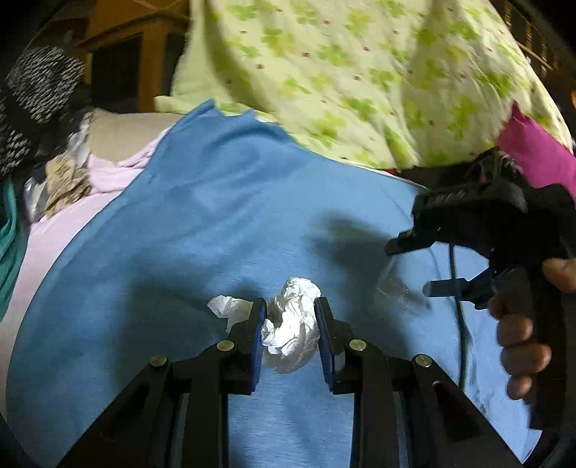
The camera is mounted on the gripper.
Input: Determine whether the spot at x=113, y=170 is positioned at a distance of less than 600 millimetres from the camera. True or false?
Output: true
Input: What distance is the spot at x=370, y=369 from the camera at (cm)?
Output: Depth: 6.1 centimetres.
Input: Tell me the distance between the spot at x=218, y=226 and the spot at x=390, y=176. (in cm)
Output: About 54.5 centimetres apart.
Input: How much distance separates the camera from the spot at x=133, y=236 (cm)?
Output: About 21.9 centimetres from the camera.
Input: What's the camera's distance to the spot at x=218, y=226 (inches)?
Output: It's about 10.1 inches away.
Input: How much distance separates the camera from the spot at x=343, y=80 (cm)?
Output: Somewhere near 59.0 centimetres.
